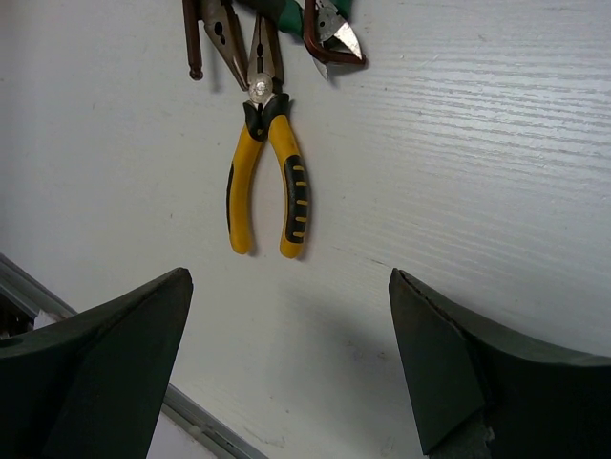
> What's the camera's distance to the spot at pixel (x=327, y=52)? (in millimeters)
199 millimeters
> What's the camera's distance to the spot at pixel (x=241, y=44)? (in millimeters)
245 millimeters
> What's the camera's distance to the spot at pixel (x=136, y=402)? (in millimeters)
101 millimeters
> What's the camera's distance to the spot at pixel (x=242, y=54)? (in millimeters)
242 millimeters
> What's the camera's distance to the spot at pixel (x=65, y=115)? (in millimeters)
367 millimeters
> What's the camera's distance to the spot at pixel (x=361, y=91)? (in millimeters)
205 millimeters
